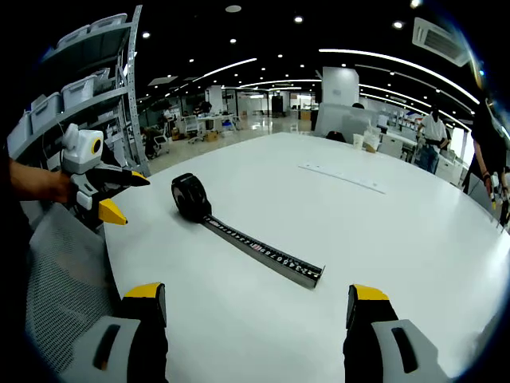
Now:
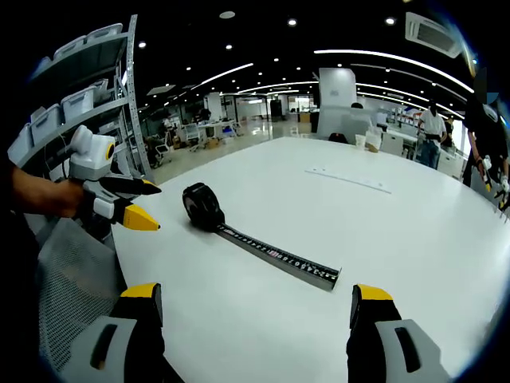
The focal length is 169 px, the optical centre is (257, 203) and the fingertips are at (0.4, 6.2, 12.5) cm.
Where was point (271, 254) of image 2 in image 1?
[254, 247]
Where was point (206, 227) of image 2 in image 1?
[193, 218]
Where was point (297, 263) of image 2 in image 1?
[280, 258]
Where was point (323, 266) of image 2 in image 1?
[305, 263]
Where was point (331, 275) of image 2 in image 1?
[313, 273]
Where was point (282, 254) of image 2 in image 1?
[265, 248]
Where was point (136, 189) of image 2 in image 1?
[125, 180]
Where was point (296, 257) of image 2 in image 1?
[279, 252]
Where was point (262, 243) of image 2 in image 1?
[246, 236]
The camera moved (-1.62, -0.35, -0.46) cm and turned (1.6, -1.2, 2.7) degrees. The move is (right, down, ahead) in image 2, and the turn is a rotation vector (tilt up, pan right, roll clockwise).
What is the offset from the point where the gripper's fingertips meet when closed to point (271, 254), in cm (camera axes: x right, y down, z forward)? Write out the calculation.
Match in image 1: (254, 247)
Lens distortion: small
Without the rotation = (254, 247) rotated by (-1.6, 1.2, -2.7) degrees = (260, 252)
Parallax in x = 260 - 271 = -11 px
Pixels from centre = 260 - 257 = 3 px
Depth = (focal length × move right - pixels from centre × move ahead) / parallax = (169 × (-1.62) - 3 × (-0.46)) / (-11) = (-273.78 - (-1.38)) / (-11) = -272.4 / (-11) = 24.8 cm
Right of the camera ≈ 2.1 cm
Down from the camera ≈ 7.7 cm
Offset = (right, down, depth) - fingertips = (2.1, 7.7, 24.8) - (0.4, 6.2, 12.5) = (1.7, 1.5, 12.3) cm
Would closing now pinch that exact spot? no
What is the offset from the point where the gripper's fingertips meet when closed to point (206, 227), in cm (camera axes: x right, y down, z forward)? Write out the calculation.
Match in image 1: (193, 218)
Lens distortion: small
Without the rotation = (193, 218) rotated by (-1.6, 1.2, -2.7) degrees = (198, 226)
Parallax in x = 198 - 206 = -8 px, too small to triangulate
Depth ≈ 31.9 cm
Right of the camera ≈ -10.0 cm
Down from the camera ≈ 4.8 cm
Offset = (right, down, depth) - fingertips = (-10.0, 4.8, 31.9) - (0.4, 6.2, 12.5) = (-10.4, -1.4, 19.4) cm
Would closing now pinch that exact spot? no
